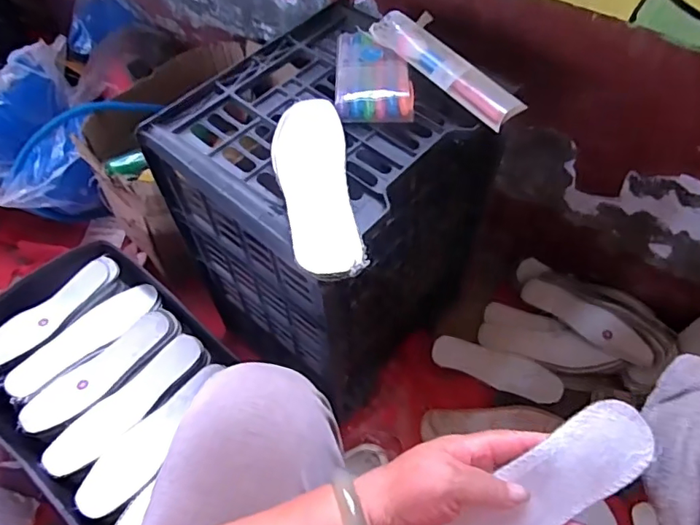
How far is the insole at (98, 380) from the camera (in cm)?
74.4
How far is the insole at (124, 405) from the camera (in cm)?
70.9
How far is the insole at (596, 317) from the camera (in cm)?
87.4
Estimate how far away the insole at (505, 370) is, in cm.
87.2
